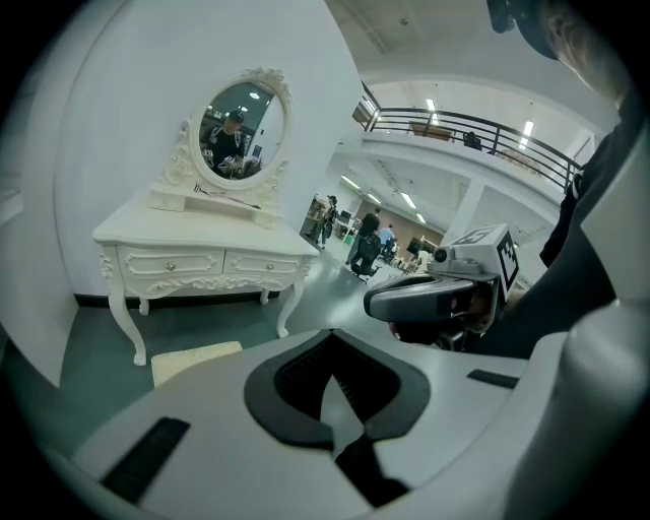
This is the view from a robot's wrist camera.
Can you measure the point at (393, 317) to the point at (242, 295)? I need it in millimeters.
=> 1266
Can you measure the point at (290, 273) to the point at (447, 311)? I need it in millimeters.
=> 730
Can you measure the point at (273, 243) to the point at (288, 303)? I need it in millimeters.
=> 452
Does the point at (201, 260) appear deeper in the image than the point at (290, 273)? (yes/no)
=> No.
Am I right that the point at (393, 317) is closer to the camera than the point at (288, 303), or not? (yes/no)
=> Yes.
